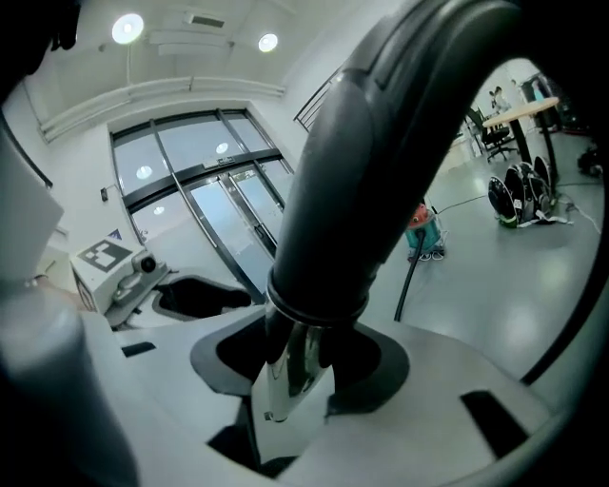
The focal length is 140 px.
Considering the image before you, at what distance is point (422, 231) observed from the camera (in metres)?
0.993

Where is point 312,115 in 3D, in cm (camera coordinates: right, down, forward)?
(37.1, -377.5, 363.0)

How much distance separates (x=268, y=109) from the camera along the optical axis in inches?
134.80

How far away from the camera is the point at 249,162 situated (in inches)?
114.64

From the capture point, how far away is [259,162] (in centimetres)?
311.9

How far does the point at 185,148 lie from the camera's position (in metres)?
2.111

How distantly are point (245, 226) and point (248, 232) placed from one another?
0.127 metres

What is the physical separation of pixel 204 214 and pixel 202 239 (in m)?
0.425

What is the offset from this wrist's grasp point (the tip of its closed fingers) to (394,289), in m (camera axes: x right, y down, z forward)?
(0.800, 0.382, 0.947)

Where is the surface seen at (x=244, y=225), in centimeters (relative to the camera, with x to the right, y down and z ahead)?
(-104.1, -22.8, 255.1)

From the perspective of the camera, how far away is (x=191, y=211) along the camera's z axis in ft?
6.611

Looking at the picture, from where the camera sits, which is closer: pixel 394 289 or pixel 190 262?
pixel 394 289

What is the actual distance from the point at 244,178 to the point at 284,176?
3.754 ft

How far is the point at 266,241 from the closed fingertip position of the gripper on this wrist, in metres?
2.726

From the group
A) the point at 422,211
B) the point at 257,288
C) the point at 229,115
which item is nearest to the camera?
the point at 422,211

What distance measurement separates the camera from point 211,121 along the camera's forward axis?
8.529 ft

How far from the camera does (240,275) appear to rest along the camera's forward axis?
226.7 cm

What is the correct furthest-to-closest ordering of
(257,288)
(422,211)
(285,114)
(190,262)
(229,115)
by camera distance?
1. (285,114)
2. (229,115)
3. (257,288)
4. (190,262)
5. (422,211)

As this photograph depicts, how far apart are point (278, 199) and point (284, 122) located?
268.9 centimetres

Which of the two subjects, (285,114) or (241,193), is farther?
(285,114)

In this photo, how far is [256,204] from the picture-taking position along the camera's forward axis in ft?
9.221

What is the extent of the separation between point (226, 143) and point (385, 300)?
397.1 centimetres

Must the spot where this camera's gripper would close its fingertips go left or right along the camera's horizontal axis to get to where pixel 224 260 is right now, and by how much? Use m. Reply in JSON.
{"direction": "left", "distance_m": 1.247}

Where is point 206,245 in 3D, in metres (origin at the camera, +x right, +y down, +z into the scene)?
(-1.504, 0.123, 2.080)

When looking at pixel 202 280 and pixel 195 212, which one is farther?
pixel 195 212

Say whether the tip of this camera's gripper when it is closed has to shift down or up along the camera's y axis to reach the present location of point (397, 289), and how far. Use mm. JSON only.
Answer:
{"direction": "down", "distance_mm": 377}

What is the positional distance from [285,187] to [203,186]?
187.3cm
